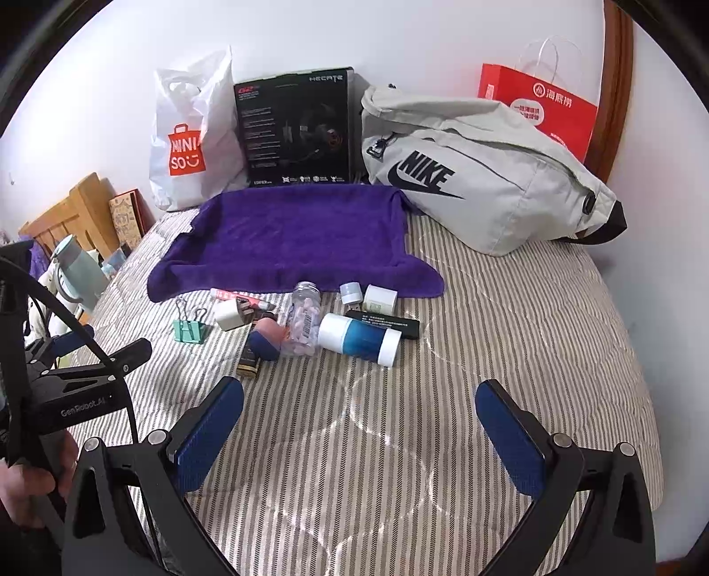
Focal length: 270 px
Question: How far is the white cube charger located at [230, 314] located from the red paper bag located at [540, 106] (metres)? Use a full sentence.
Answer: The Euclidean distance from the white cube charger located at [230, 314] to the red paper bag located at [540, 106] measures 0.586 metres.

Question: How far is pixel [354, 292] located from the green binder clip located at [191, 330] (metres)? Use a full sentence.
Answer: The Euclidean distance from pixel [354, 292] to the green binder clip located at [191, 330] measures 0.202 metres.

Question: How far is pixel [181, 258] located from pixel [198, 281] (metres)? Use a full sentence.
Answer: The Euclidean distance from pixel [181, 258] to pixel [198, 281] measures 0.060 metres.

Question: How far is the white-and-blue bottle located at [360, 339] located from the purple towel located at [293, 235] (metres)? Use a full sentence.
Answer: The Euclidean distance from the white-and-blue bottle located at [360, 339] to the purple towel located at [293, 235] measures 0.225 metres.

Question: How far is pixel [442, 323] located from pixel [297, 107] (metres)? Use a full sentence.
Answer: The Euclidean distance from pixel [442, 323] to pixel [297, 107] measures 0.427 metres.

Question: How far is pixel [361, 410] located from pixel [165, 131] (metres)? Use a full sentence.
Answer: The Euclidean distance from pixel [361, 410] to pixel [165, 131] measures 0.584 metres.

